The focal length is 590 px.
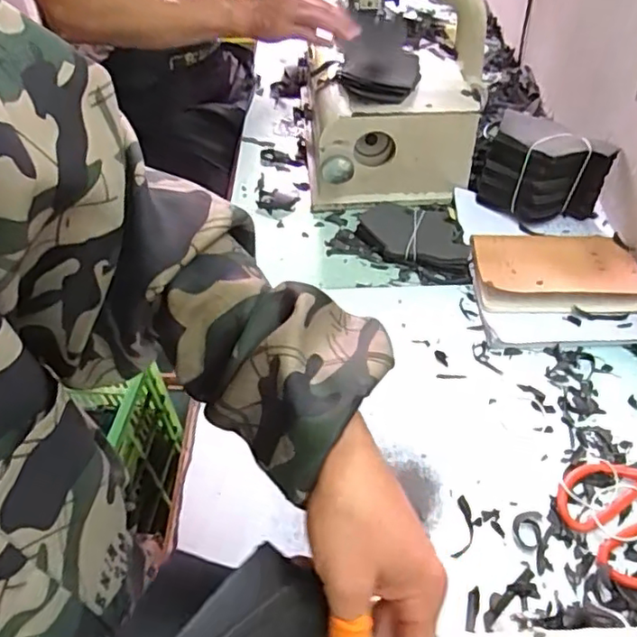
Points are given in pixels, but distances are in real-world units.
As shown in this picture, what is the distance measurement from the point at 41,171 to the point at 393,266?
1.806ft

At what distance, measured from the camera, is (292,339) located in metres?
0.30

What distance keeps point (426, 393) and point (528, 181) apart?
33.7 cm

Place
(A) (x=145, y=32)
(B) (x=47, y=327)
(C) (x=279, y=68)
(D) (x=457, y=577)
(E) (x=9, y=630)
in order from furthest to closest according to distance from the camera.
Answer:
(C) (x=279, y=68) → (A) (x=145, y=32) → (D) (x=457, y=577) → (B) (x=47, y=327) → (E) (x=9, y=630)

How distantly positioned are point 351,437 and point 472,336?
1.353 ft

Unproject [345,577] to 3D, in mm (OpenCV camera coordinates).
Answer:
(14, 125, 288)

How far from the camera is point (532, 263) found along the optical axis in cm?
72.5

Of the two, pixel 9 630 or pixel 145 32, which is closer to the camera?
pixel 9 630

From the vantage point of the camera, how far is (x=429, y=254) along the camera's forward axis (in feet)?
2.50

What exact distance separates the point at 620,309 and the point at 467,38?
499 millimetres

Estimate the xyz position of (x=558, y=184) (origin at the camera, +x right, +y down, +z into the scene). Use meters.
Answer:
(0.327, -0.181, 0.767)

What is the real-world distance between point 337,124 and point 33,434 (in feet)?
1.97

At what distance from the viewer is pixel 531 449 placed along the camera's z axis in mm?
582

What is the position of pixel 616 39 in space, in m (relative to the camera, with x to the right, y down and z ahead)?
(0.478, -0.446, 0.892)

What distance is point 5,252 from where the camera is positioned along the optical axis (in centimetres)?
27.5

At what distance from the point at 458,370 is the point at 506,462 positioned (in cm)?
11.9

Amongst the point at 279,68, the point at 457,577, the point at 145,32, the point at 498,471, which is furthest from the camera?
the point at 279,68

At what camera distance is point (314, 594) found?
1.042 ft

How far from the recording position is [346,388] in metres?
0.30

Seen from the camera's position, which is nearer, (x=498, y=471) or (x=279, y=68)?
(x=498, y=471)

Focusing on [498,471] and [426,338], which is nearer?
[498,471]

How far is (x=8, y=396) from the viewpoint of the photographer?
0.930 ft

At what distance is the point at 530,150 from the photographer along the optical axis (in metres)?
0.75
